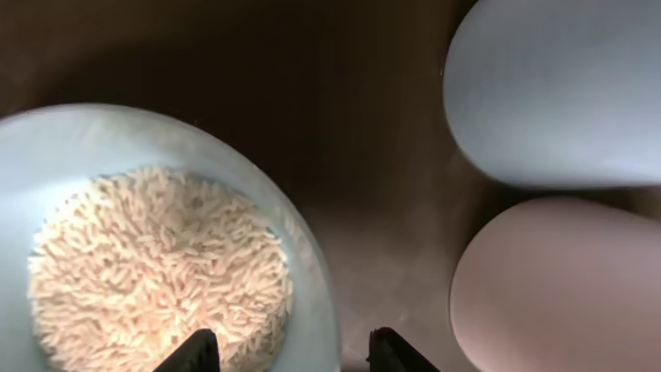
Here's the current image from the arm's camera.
Going left to right through the image, is the white rice the first of the whitish-pink cup at 562,307 and the white rice you would count? -> Yes.
If a curtain were drawn across the photo starting from the right edge, would the whitish-pink cup at 562,307 be hidden before the centre is? -> Yes.
If the image were flipped top-to-bottom, would the white rice lie to the left or right of the light-blue cup at 556,82? -> Left.
